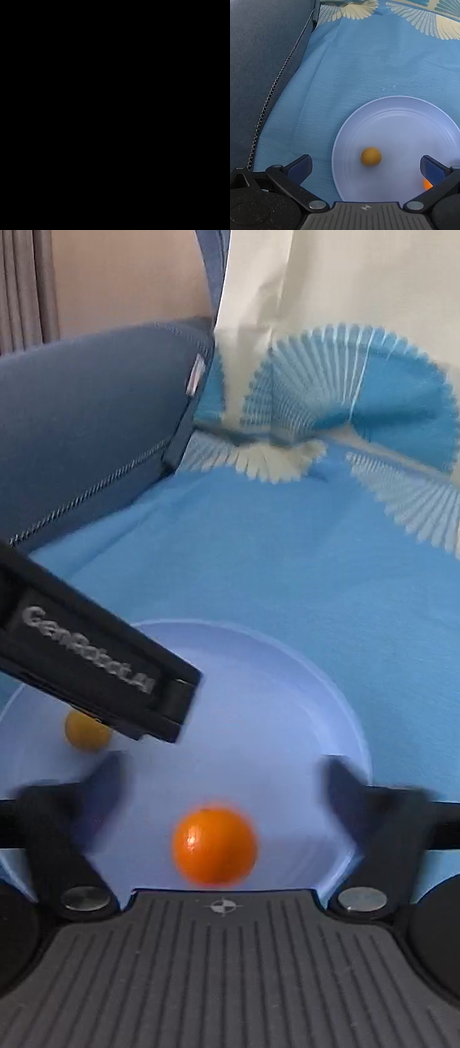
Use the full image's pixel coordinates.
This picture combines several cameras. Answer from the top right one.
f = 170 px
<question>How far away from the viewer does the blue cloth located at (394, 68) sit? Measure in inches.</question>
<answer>Approximately 12.1 in</answer>
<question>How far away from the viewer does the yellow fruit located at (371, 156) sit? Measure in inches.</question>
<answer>Approximately 8.3 in</answer>
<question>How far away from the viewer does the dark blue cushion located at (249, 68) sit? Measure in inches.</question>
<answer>Approximately 6.9 in</answer>
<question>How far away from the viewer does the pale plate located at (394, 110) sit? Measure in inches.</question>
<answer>Approximately 9.9 in</answer>
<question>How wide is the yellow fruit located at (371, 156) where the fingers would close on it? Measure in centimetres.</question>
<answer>Approximately 2.8 cm</answer>
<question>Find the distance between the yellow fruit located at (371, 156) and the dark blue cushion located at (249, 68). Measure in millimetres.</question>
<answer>Approximately 205 mm</answer>
